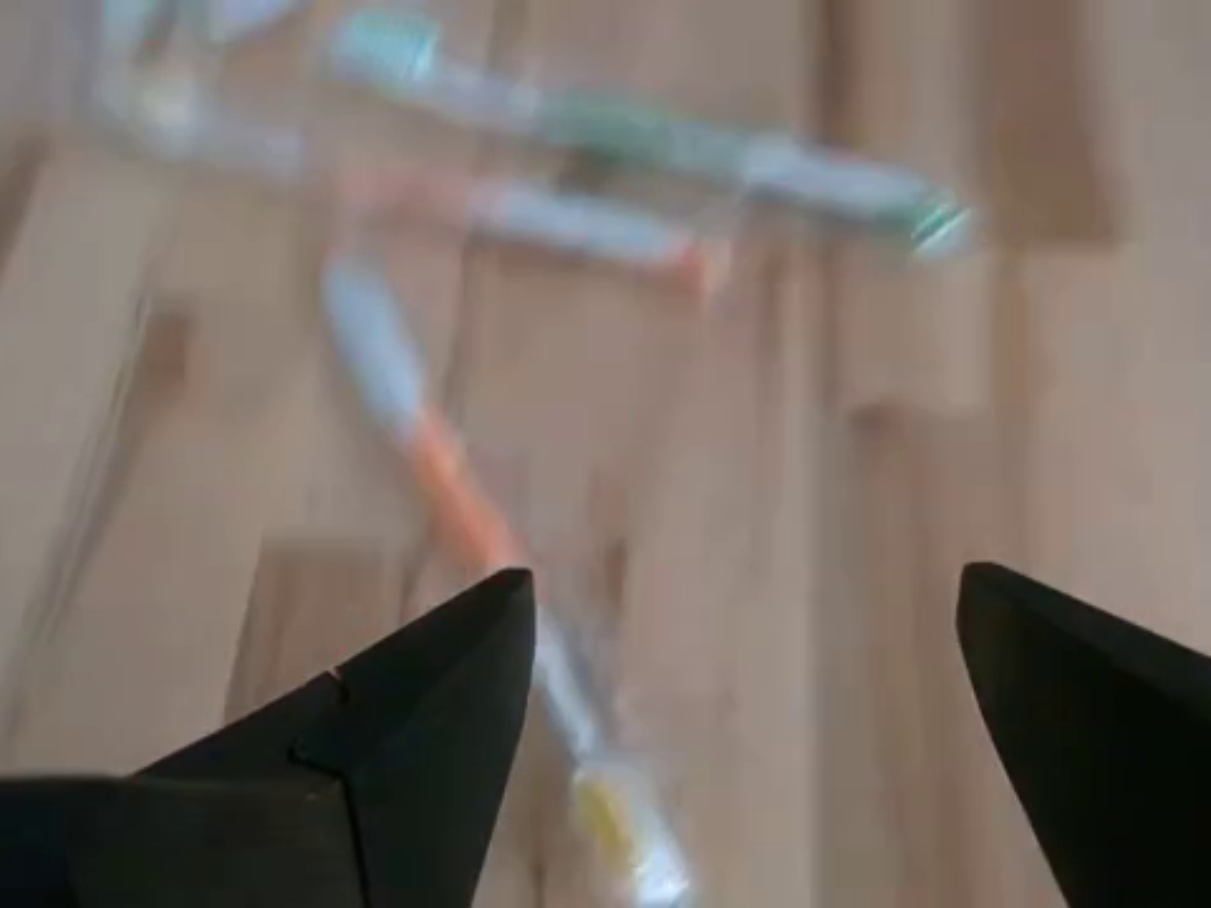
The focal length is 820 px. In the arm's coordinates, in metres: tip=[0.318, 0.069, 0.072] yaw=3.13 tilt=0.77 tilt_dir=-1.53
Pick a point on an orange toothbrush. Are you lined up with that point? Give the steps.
Orange toothbrush: at (455, 493)
Going straight down, the gripper lands at: (747, 676)
Error right in the picture ≈ -0.069 m
Error up in the picture ≈ 0.042 m
Picture right, in the arm's axes = (cos(yaw), sin(yaw)) = (cos(3.13), sin(3.13)) = (-1.000, 0.012)
Picture up, in the arm's axes = (-sin(yaw), cos(yaw)) = (-0.012, -1.000)
Move = error right × picture right + error up × picture up = -0.069 × (-1.000, 0.012) + 0.042 × (-0.012, -1.000) = (0.068, -0.043) m
Goal = tip + move = (0.318, 0.069) + (0.068, -0.043) = (0.386, 0.026) m
Length of the move = √(0.068² + (-0.043)²) = 0.080 m
Lined up (within 0.02 m)? 0.080 ≥ 0.02, so no
